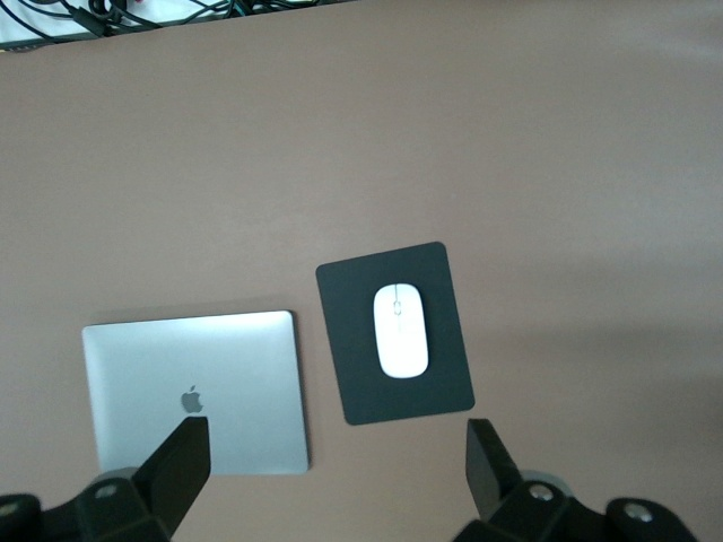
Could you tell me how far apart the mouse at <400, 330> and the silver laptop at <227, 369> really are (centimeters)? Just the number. 23.3
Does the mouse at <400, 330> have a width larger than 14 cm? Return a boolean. False
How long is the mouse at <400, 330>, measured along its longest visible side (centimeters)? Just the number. 11.4
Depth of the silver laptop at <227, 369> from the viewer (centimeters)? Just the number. 56.8
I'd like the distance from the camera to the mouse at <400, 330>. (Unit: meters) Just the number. 0.518
